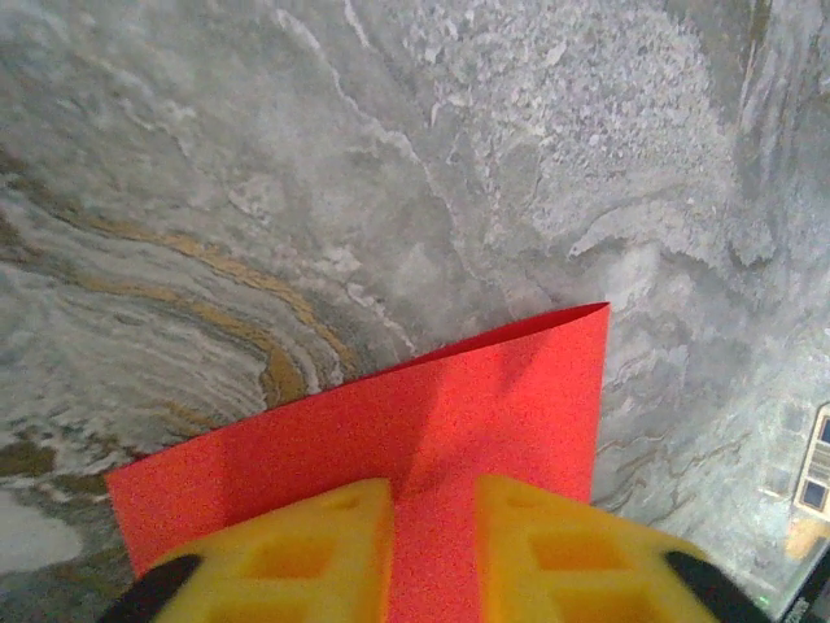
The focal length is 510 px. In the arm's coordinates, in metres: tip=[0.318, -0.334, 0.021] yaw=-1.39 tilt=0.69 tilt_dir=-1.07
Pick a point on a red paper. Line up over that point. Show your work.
Red paper: at (502, 401)
Going straight down, the gripper lands at: (420, 498)
Offset right in the image ≈ 0.019 m
Offset up in the image ≈ 0.015 m
Image right, in the arm's axes = (cos(yaw), sin(yaw)) = (cos(-1.39), sin(-1.39)) = (0.180, -0.984)
Image up, in the arm's axes = (-sin(yaw), cos(yaw)) = (0.984, 0.180)
Move = offset right * image right + offset up * image up = 0.019 * (0.180, -0.984) + 0.015 * (0.984, 0.180) = (0.018, -0.016) m
Target = tip + move = (0.318, -0.334) + (0.018, -0.016) = (0.336, -0.350) m
Length of the move = sqrt(0.018^2 + (-0.016)^2) = 0.024 m
Lined up before the move (within 0.02 m)? 0.024 >= 0.02, so no
